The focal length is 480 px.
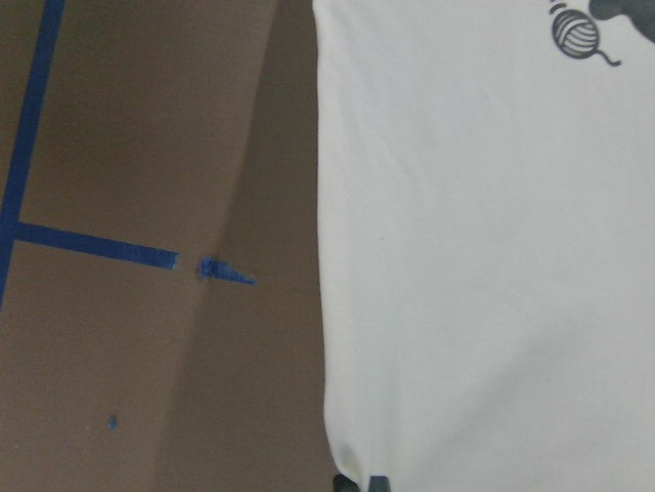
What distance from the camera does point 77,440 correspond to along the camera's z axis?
0.881 ft

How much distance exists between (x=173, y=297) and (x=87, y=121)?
0.108 m

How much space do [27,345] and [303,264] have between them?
160 mm

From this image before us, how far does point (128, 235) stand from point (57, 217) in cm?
3.9

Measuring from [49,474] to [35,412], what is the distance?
0.036 m

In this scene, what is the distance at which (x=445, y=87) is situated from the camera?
0.820 ft

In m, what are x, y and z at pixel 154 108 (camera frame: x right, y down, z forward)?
(-0.097, -0.078, 0.265)

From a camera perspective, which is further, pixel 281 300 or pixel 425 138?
pixel 281 300

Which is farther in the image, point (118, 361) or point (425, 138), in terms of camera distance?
point (118, 361)

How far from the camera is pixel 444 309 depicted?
0.245 metres

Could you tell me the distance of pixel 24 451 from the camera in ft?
0.874

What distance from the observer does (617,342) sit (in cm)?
26.0

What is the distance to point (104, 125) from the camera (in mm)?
263

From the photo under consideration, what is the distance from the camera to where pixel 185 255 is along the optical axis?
0.270m

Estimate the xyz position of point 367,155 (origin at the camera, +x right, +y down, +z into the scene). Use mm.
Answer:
(20, -47, 241)

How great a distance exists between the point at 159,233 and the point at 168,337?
59mm

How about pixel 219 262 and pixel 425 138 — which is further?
pixel 219 262

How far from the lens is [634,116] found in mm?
266

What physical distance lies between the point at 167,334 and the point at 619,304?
251 mm

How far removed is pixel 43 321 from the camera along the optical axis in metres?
0.264

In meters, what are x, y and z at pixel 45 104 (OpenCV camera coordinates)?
(-0.155, -0.079, 0.260)
